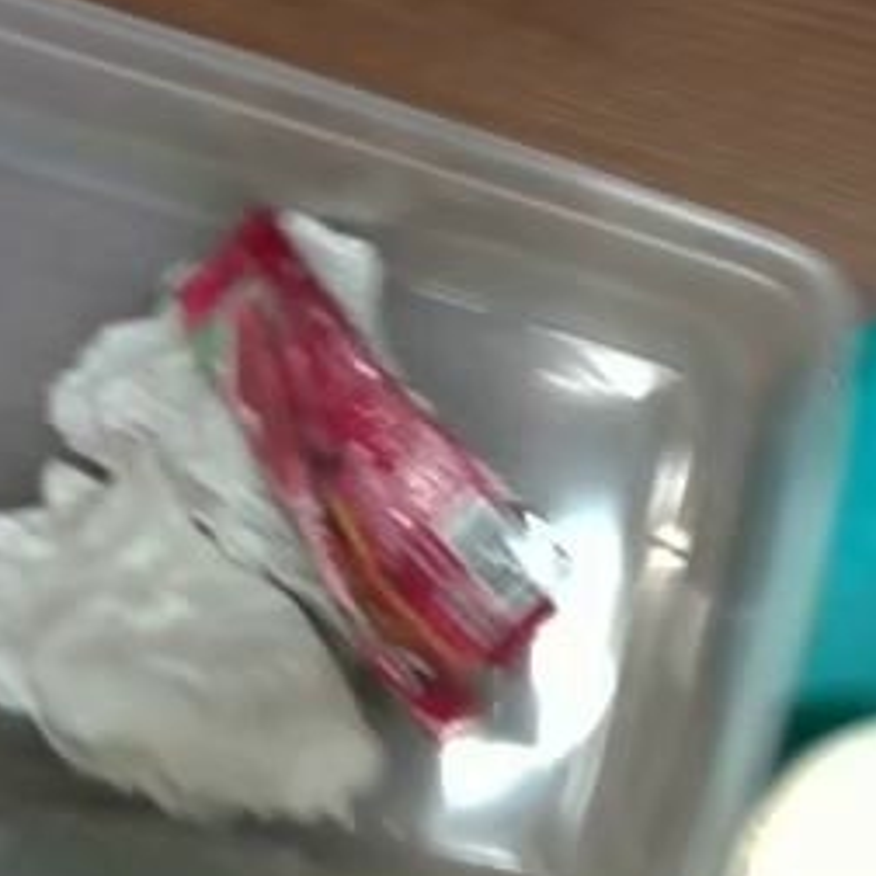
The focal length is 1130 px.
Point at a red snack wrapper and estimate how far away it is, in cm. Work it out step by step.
Pixel: (411, 523)
Opposite edges: (202, 265), (503, 665)
Apparent size = √((503 - 202)² + (665 - 265)²) = 501 px
Real size ≈ 12.9 cm
Distance from the camera = focal length × real size / apparent size = 1130 × 12.9 / 501 = 29.1 cm
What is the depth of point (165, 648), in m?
0.294
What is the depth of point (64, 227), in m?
0.311
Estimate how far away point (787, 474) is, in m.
0.248
